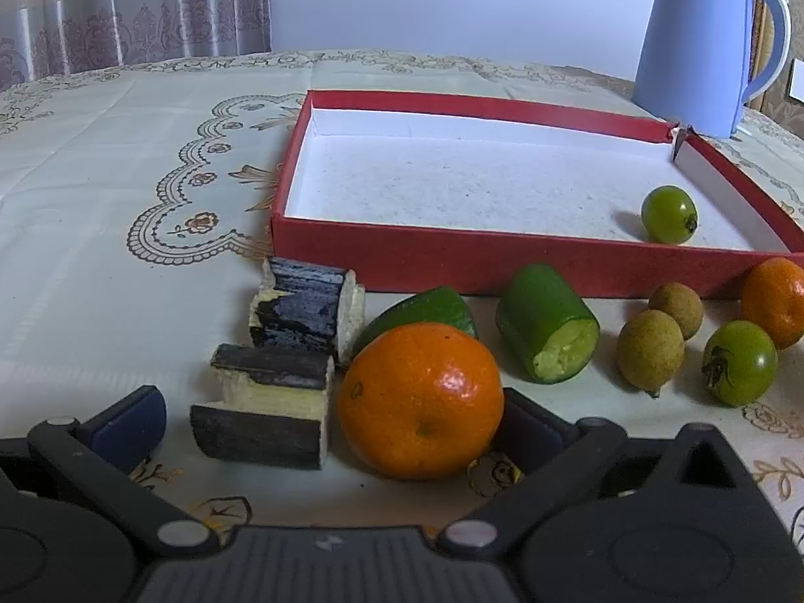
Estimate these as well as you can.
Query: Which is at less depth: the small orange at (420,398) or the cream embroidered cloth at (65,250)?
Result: small orange
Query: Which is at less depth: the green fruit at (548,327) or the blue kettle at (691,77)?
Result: green fruit
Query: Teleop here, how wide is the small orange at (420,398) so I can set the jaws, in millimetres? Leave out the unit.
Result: 43
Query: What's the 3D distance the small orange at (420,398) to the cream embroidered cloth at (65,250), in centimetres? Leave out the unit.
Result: 20.1
